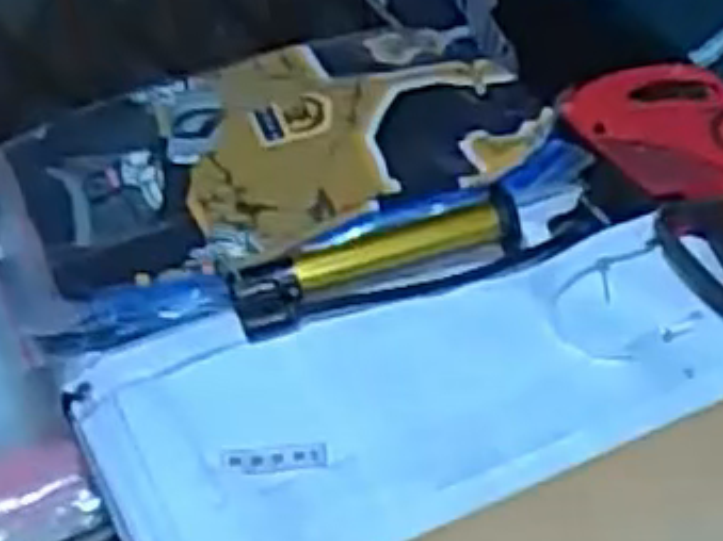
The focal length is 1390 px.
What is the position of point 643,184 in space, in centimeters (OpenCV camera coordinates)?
(18.1, -5.5, 90.1)

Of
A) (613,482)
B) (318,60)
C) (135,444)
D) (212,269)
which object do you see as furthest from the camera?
(318,60)

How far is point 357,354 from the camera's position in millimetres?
853

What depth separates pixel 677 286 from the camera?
2.879 ft

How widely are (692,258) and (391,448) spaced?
0.240 m

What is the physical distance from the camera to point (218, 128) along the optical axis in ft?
3.313

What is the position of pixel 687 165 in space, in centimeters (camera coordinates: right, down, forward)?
(21.1, -6.8, 90.5)

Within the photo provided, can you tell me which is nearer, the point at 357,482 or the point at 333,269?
the point at 357,482

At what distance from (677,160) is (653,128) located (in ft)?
0.104

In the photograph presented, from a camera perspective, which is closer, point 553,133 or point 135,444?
point 135,444

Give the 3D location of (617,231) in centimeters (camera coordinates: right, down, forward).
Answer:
(16.4, -2.5, 89.4)

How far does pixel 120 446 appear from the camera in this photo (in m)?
0.816

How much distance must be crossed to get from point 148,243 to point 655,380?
0.345m

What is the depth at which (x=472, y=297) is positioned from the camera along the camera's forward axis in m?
0.882

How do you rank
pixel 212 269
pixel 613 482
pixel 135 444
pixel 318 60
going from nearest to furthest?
pixel 613 482, pixel 135 444, pixel 212 269, pixel 318 60

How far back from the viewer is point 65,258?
0.936 m

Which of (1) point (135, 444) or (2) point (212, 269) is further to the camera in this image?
(2) point (212, 269)

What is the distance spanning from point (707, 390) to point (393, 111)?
0.329 meters

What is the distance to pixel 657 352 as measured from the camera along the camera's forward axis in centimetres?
84.3

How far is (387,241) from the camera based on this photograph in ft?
2.939

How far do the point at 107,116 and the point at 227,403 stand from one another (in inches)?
13.46

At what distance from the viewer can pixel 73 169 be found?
1.014 metres

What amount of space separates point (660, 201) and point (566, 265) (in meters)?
0.072
